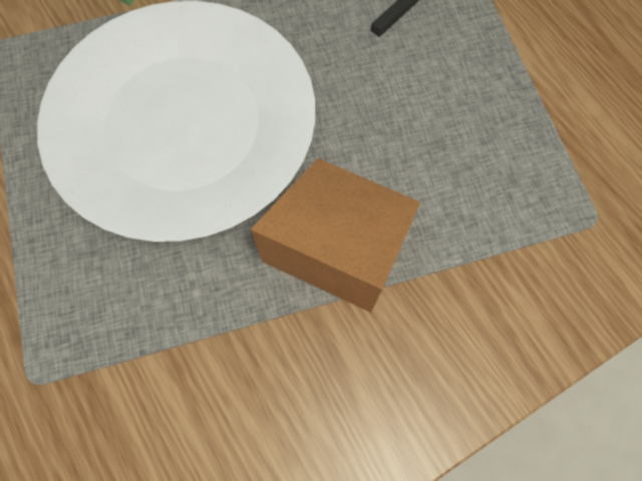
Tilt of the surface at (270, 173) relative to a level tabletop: 18°
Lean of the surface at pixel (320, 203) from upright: 53°
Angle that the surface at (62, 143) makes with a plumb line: 72°
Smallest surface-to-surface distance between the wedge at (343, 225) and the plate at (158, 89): 0.5cm
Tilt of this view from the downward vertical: 19°
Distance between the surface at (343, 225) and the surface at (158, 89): 20.1cm
